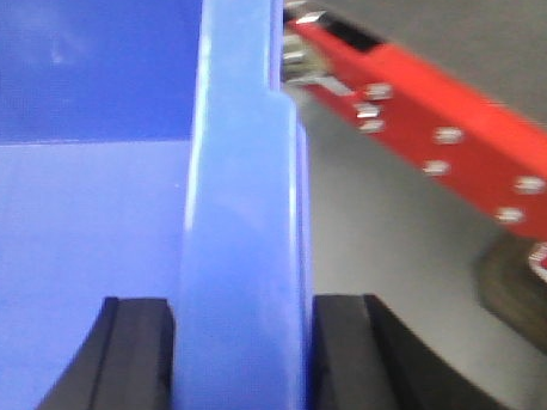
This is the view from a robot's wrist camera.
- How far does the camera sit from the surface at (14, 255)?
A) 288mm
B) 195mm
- A)
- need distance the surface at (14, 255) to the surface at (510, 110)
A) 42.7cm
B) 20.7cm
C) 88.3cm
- A)
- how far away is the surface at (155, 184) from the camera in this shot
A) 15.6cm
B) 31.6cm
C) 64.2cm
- B)
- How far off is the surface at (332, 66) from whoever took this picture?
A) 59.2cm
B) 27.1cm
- A)
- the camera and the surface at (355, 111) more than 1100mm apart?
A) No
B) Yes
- A)
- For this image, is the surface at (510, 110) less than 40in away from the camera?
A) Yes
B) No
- A)
